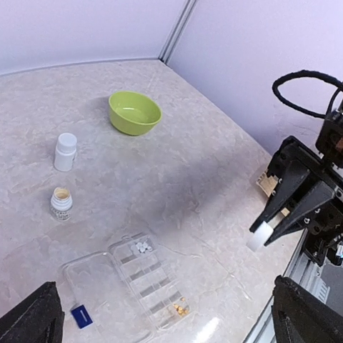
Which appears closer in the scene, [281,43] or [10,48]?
[10,48]

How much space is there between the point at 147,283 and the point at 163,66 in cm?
71.7

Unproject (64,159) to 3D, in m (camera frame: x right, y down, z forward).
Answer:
(-0.163, -0.018, 0.361)

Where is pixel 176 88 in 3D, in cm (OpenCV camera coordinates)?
(1.7, -25.4, 74.4)

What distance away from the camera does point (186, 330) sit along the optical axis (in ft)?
0.957

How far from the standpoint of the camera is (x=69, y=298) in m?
0.262

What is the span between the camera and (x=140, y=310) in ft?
0.949

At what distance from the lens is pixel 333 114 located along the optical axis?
0.168 m

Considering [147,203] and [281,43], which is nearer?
[147,203]

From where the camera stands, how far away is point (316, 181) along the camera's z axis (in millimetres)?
213

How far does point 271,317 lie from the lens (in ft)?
1.153

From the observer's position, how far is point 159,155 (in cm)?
50.4

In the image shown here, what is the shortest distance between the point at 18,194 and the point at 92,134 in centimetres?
19.0

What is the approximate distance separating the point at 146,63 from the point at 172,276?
683 millimetres

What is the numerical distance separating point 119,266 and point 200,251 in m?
0.137

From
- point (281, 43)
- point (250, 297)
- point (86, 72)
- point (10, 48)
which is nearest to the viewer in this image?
point (250, 297)

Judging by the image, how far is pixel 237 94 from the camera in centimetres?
80.2

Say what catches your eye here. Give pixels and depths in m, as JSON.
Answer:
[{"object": "open bottle", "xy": [61, 203], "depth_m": 0.300}]
